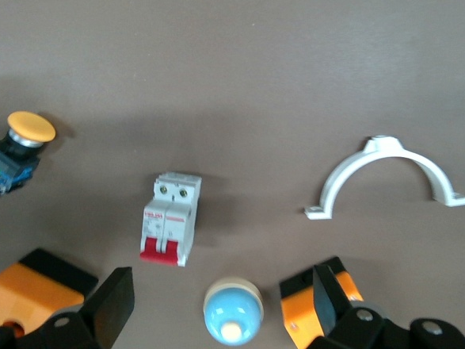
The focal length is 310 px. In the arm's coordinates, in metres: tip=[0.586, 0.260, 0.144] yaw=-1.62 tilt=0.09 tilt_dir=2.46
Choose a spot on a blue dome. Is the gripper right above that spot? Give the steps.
Blue dome: pixel (232, 310)
Where the gripper would land: (239, 192)
Error right in the image: about -0.006 m
Error up in the image: about -0.107 m
Image right, in the arm's axes = (cos(yaw), sin(yaw)) = (cos(-1.62), sin(-1.62)) = (-0.049, -0.999)
Image up, in the arm's axes = (-sin(yaw), cos(yaw)) = (0.999, -0.049)
Move = error right * image right + error up * image up = -0.006 * (-0.049, -0.999) + (-0.107) * (0.999, -0.049) = (-0.107, 0.011) m
Target = tip + move = (0.586, 0.260) + (-0.107, 0.011) = (0.479, 0.271) m
Distance to move = sqrt((-0.107)^2 + 0.011^2) = 0.108 m
Lined up (within 0.02 m)? 0.108 >= 0.02, so no
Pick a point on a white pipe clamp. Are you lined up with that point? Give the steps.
White pipe clamp: pixel (383, 148)
Where the gripper would land: (239, 192)
Error right in the image: about 0.133 m
Error up in the image: about 0.047 m
Image right, in the arm's axes = (cos(yaw), sin(yaw)) = (cos(-1.62), sin(-1.62)) = (-0.049, -0.999)
Image up, in the arm's axes = (-sin(yaw), cos(yaw)) = (0.999, -0.049)
Move = error right * image right + error up * image up = 0.133 * (-0.049, -0.999) + 0.047 * (0.999, -0.049) = (0.040, -0.135) m
Target = tip + move = (0.586, 0.260) + (0.040, -0.135) = (0.626, 0.125) m
Distance to move = sqrt(0.040^2 + (-0.135)^2) = 0.141 m
Lined up (within 0.02 m)? 0.141 >= 0.02, so no
